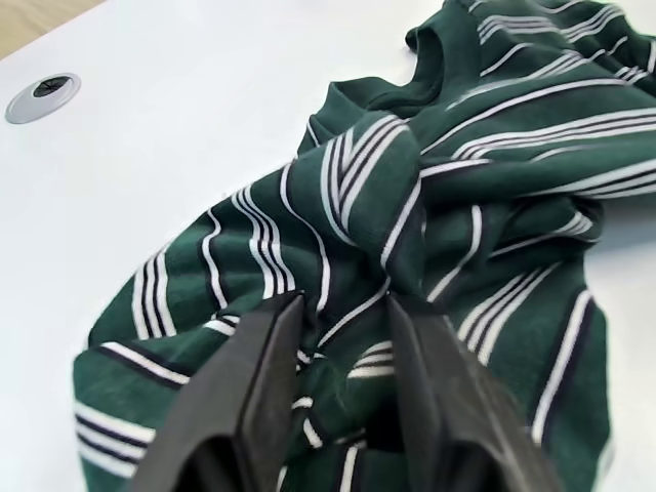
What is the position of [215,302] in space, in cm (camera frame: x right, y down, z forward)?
(-3.8, 1.1, 9.9)

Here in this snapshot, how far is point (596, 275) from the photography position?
115 millimetres

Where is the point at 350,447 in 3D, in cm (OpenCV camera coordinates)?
(0.3, 4.4, 7.6)

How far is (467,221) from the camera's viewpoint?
0.086 m

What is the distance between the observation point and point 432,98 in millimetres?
160

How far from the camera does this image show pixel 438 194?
87mm

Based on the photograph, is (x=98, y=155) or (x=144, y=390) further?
(x=98, y=155)

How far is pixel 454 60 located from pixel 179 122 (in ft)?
0.530

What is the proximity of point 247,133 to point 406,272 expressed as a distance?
0.472ft

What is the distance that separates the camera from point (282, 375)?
0.220ft

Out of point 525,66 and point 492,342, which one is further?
point 525,66

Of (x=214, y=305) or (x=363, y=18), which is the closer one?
(x=214, y=305)

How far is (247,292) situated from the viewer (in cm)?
10.2

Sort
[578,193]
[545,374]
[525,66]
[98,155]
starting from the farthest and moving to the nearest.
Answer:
[98,155], [525,66], [578,193], [545,374]

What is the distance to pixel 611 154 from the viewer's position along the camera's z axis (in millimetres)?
101

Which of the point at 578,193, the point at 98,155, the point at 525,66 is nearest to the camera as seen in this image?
the point at 578,193

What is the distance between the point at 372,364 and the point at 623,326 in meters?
0.092

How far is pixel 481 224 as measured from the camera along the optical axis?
85 millimetres

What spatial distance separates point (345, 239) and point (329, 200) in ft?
0.040

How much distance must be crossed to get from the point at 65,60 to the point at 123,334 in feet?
0.976

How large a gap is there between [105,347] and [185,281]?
2.8cm

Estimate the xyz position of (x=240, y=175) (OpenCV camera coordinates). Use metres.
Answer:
(-0.051, -0.049, 0.164)

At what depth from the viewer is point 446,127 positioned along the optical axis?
0.379 feet
